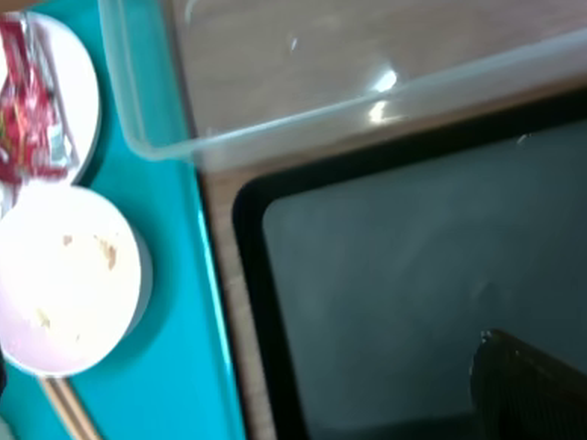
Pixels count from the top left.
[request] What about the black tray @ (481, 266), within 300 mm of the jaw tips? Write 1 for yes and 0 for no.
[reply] 1
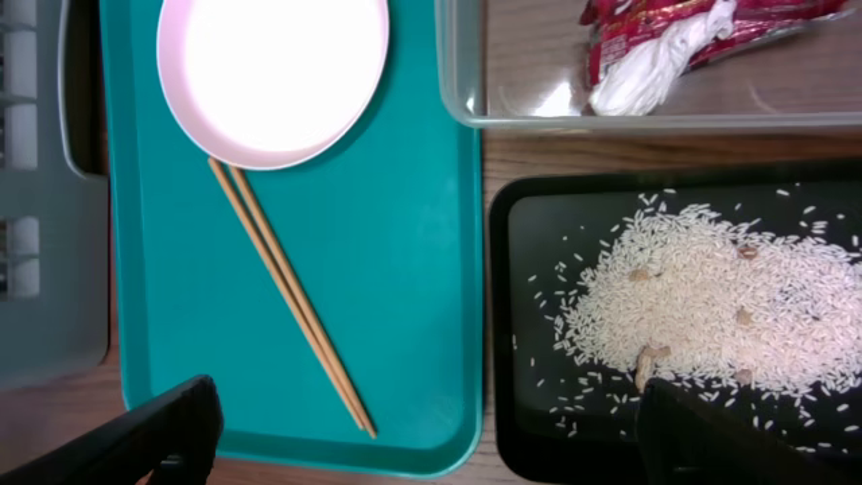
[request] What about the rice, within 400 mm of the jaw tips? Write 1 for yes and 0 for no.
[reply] 1
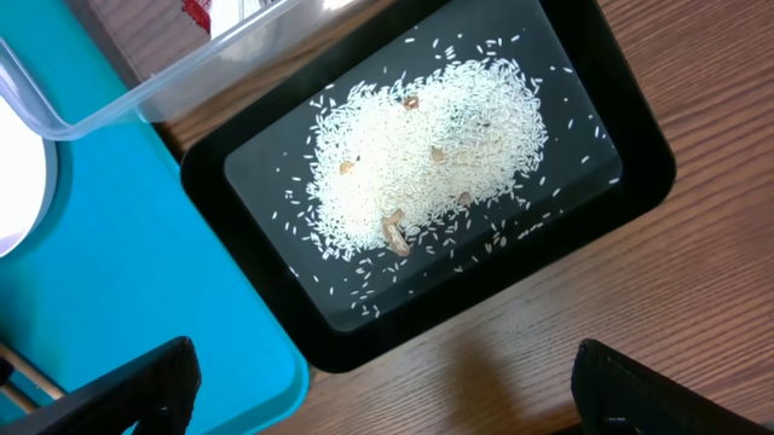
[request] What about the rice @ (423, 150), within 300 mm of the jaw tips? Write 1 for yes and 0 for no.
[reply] 1
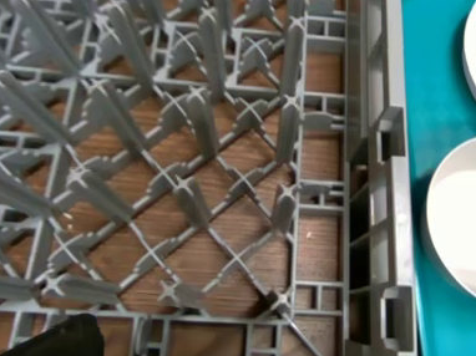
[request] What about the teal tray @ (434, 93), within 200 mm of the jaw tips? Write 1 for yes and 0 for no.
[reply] 0
